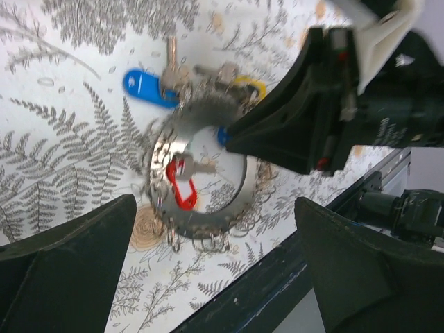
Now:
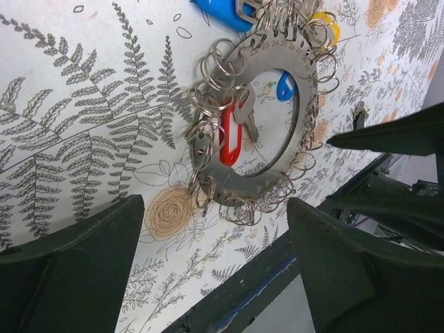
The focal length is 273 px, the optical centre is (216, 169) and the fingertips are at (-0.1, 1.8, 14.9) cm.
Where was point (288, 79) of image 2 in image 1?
[226, 130]
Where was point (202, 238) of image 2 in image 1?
[181, 251]
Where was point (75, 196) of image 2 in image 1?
[67, 212]
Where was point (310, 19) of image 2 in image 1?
[232, 84]
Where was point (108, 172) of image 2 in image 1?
[91, 193]
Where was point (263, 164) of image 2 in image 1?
[224, 199]
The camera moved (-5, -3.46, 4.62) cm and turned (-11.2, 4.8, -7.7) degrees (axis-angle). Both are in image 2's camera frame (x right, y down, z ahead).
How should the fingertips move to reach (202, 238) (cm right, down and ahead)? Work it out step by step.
In image 1: (181, 251)
Lens distortion: small
Corrected for the turn = (181, 251) rotated by (11.2, -4.8, 7.7) degrees = (152, 190)
Shift in x = 152 - 202 = -50 px
Pixels from centre = 152 - 216 = -64 px
Depth = (focal length * move right - pixels from centre * move ahead) / shift = (273 * (-5) - (-64) * 4.62) / (-50) = (-1365 - (-295.68)) / (-50) = -1069.32 / (-50) = 21.4 cm
Right of the camera = (x - centre x) * depth / focal length = (202 - 216) * 21.4 / 273 = -1.1 cm
Down from the camera = (y - centre y) * depth / focal length = (238 - 169) * 21.4 / 273 = 5.4 cm
From the fingertips = (right, down, depth) - fingertips = (-1.1, 5.4, 21.4) - (-0.1, 1.8, 14.9) = (-1.0, 3.6, 6.5) cm
Between the fingers? no
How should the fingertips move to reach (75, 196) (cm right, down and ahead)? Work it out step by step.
In image 1: (67, 212)
Lens distortion: small
Corrected for the turn = (67, 212) rotated by (11.2, -4.8, 7.7) degrees = (36, 136)
Shift in y = 136 - 196 = -60 px
Pixels from centre = 136 - 169 = -33 px
Depth = (focal length * move down - pixels from centre * move ahead) / shift = (273 * (-3.46) - (-33) * 4.62) / (-60) = (-944.58 - (-152.46)) / (-60) = -792.12 / (-60) = 13.2 cm
Right of the camera = (x - centre x) * depth / focal length = (75 - 216) * 13.2 / 273 = -6.8 cm
Down from the camera = (y - centre y) * depth / focal length = (196 - 169) * 13.2 / 273 = 1.3 cm
From the fingertips = (right, down, depth) - fingertips = (-6.8, 1.3, 13.2) - (-0.1, 1.8, 14.9) = (-6.7, -0.5, -1.7) cm
Between the fingers? no
